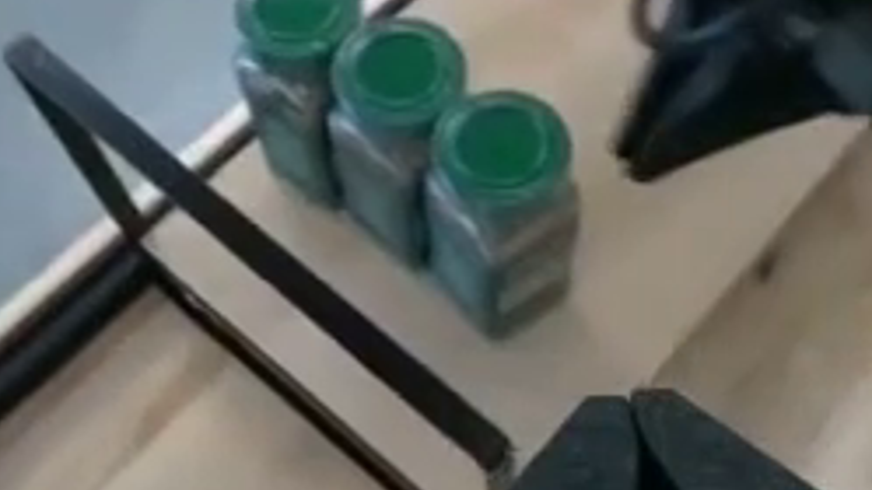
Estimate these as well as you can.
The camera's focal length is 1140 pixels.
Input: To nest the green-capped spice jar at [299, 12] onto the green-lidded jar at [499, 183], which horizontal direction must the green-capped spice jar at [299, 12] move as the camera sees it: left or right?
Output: right
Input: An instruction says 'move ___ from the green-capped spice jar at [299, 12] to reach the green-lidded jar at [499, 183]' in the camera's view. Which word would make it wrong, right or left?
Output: left
